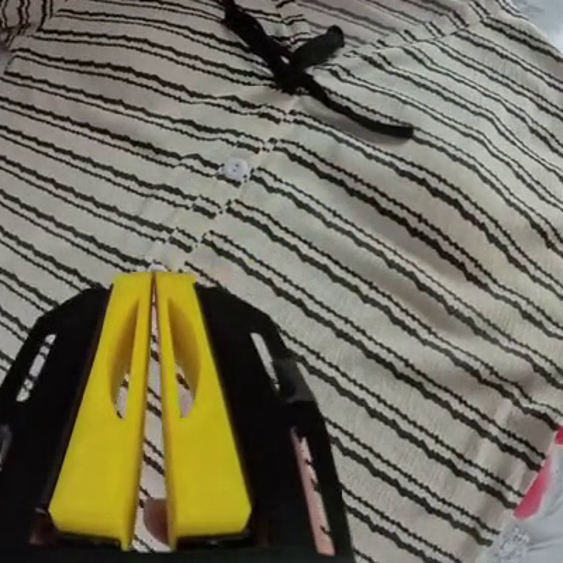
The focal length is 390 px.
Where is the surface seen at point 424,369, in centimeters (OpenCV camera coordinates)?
(9.0, 5.1, 24.2)

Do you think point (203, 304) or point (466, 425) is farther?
point (466, 425)

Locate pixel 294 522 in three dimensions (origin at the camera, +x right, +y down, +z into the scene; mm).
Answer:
(5, 40, 61)

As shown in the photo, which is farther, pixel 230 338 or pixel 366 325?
pixel 366 325

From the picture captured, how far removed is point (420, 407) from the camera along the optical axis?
0.239 metres

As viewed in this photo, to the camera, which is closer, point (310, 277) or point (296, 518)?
point (296, 518)

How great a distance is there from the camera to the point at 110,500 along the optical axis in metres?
0.055

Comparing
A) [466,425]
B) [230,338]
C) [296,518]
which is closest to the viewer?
[296,518]

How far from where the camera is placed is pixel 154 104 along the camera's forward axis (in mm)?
291

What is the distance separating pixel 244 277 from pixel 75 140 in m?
0.189

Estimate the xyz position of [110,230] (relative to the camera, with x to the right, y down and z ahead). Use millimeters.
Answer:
(-123, -39, 268)

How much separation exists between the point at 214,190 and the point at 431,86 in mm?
186

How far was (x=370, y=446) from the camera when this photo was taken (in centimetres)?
23.4

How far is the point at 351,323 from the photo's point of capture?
0.251m

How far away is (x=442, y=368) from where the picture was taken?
9.47 inches

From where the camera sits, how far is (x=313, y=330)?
0.251 m

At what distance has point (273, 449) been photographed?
7.2cm

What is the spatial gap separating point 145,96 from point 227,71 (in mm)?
71

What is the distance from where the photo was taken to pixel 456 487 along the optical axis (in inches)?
8.94

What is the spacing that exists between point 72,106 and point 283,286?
243mm

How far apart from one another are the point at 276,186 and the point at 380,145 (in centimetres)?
7.7

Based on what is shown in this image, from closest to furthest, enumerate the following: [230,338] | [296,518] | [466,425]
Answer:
[296,518], [230,338], [466,425]

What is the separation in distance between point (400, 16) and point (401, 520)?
0.382 metres
